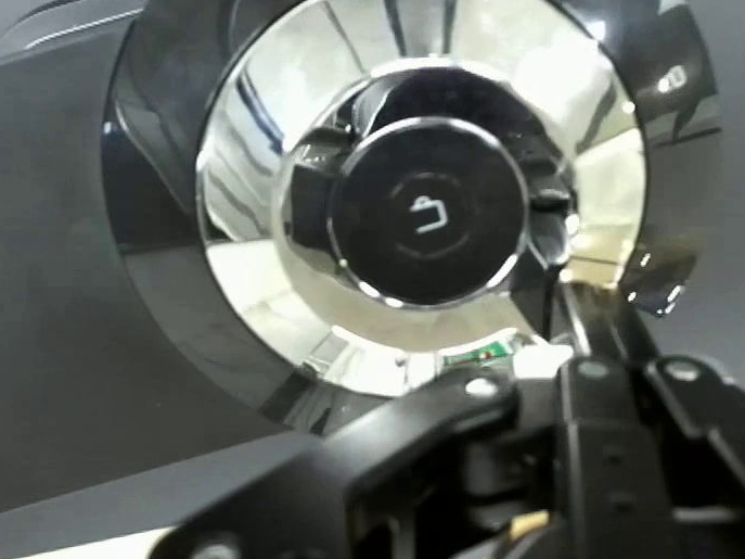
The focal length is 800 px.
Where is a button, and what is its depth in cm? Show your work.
Pixel: (429, 203)
Edge pixels: (331, 211), (526, 211)
Apparent size = 526 − 331 = 195 px
Physical size ≈ 4.0 cm
Depth = focal length × physical size ÷ apparent size = 800 × 4.0 ÷ 195 = 16.4 cm
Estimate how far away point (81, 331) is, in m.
0.186
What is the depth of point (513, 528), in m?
0.125
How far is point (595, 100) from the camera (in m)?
0.165
